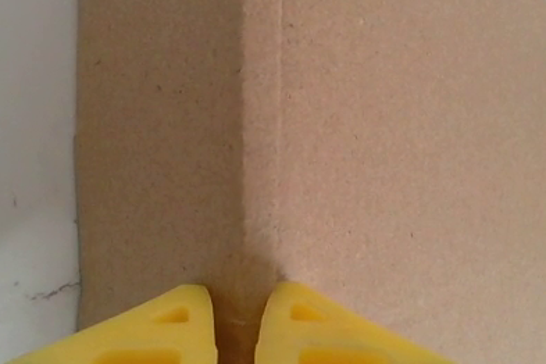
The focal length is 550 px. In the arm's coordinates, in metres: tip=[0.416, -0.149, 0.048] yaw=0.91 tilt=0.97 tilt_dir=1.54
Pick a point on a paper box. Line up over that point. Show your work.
Paper box: at (345, 123)
Spot straight below the gripper: (96, 277)
Gap right in the picture: about 0.021 m
Gap up in the picture: about 0.034 m
Picture right, in the arm's axes = (cos(yaw), sin(yaw)) = (cos(0.91), sin(0.91)) = (0.614, 0.790)
Picture up, in the arm's axes = (-sin(yaw), cos(yaw)) = (-0.790, 0.614)
Move = gap right * picture right + gap up * picture up = 0.021 * (0.614, 0.790) + 0.034 * (-0.790, 0.614) = (-0.014, 0.037) m
Target = tip + move = (0.416, -0.149) + (-0.014, 0.037) = (0.402, -0.112) m
Length of the move = sqrt((-0.014)^2 + 0.037^2) = 0.040 m
Lined up before moving (within 0.02 m)? 0.040 >= 0.02, so no
